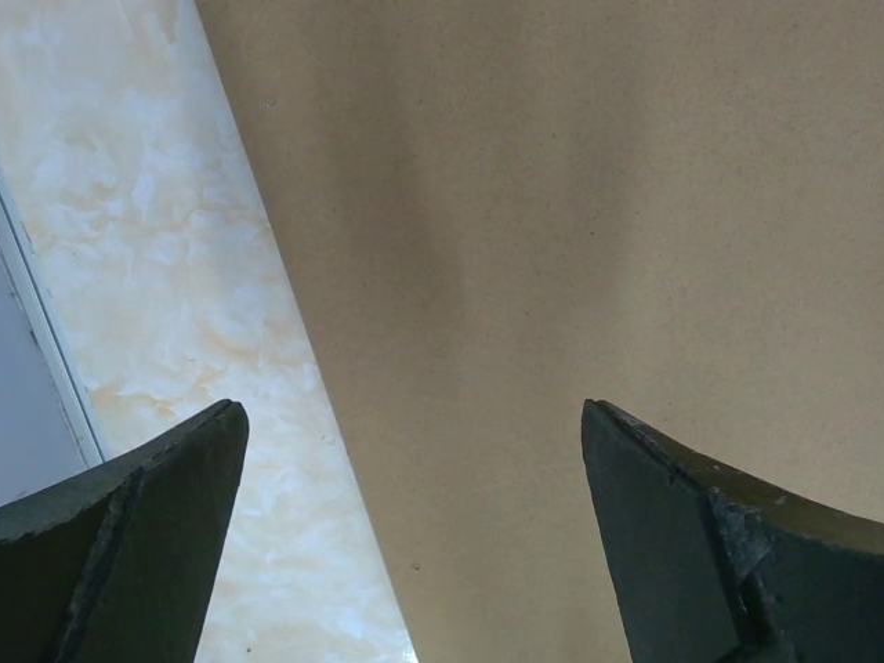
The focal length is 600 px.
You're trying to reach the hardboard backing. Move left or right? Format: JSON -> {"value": "right"}
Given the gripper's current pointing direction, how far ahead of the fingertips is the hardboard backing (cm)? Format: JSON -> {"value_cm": 7.6}
